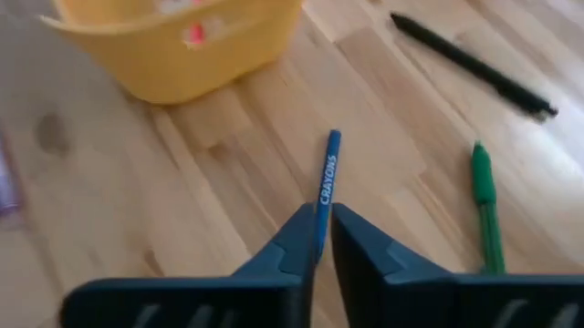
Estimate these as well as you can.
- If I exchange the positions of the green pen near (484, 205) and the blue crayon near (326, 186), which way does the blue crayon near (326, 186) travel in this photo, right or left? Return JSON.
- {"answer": "right"}
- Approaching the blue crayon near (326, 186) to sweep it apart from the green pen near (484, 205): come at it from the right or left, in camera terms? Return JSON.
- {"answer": "right"}
